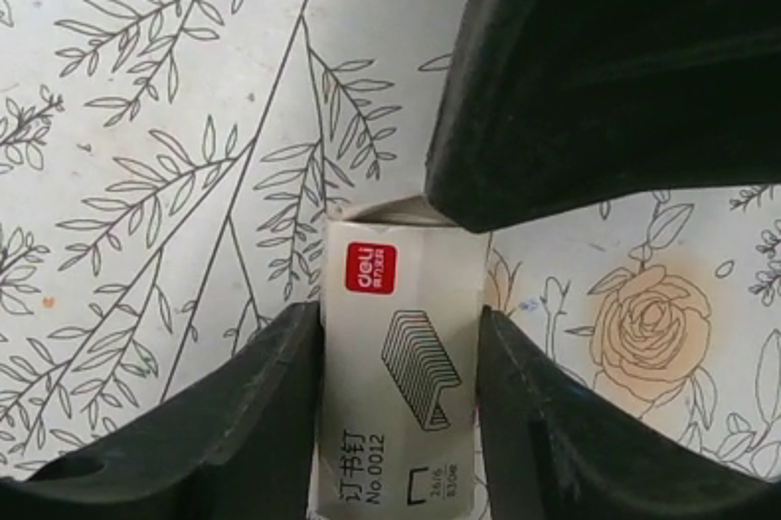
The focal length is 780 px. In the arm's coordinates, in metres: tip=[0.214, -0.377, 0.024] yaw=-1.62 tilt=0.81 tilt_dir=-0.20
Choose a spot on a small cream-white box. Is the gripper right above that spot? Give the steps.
Small cream-white box: pixel (406, 273)
Going straight down, the gripper lands at: (398, 324)
Error right in the image ≈ -0.001 m
Error up in the image ≈ 0.012 m
Image right, in the arm's axes = (cos(yaw), sin(yaw)) = (cos(-1.62), sin(-1.62)) = (-0.049, -0.999)
Image up, in the arm's axes = (-sin(yaw), cos(yaw)) = (0.999, -0.049)
Move = error right × image right + error up × image up = -0.001 × (-0.049, -0.999) + 0.012 × (0.999, -0.049) = (0.012, 0.000) m
Target = tip + move = (0.214, -0.377) + (0.012, 0.000) = (0.226, -0.377) m
Length of the move = √(0.012² + 0.000²) = 0.012 m
Lined up (within 0.02 m)? 0.012 < 0.02, so yes
